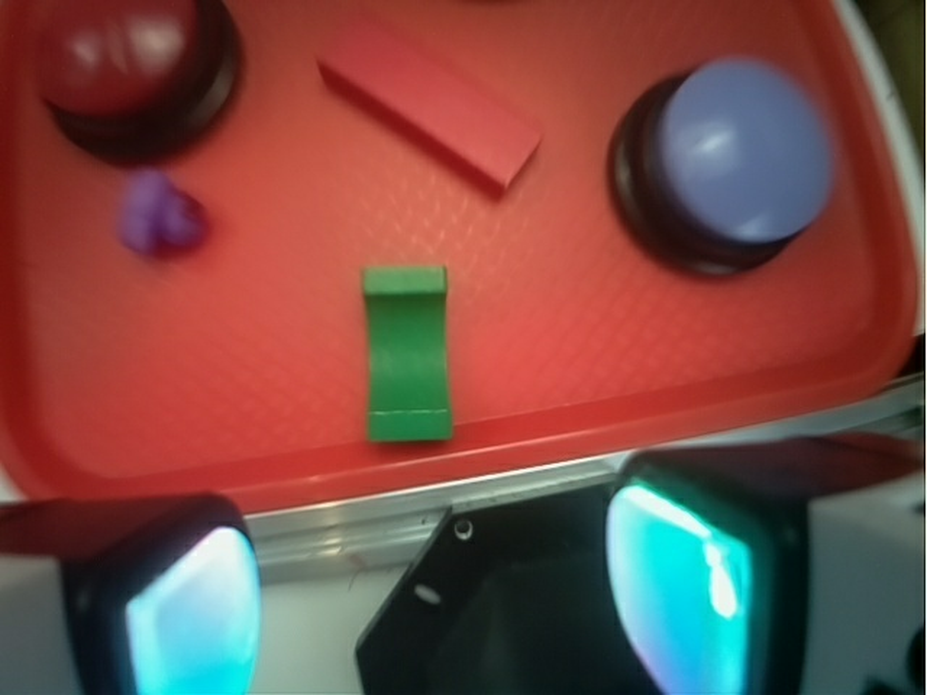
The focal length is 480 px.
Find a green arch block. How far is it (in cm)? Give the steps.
Position in the image: (407, 355)
Endpoints: (404, 267), (411, 441)
Span in the image = sqrt((411 - 404)^2 + (441 - 267)^2) = 174 px
Physical span ≈ 6.2 cm
Depth = focal length * physical span / span in the image = 480 * 6.2 / 174 = 17.1 cm
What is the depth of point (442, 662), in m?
0.172
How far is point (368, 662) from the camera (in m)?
0.168
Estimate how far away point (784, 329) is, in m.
0.203
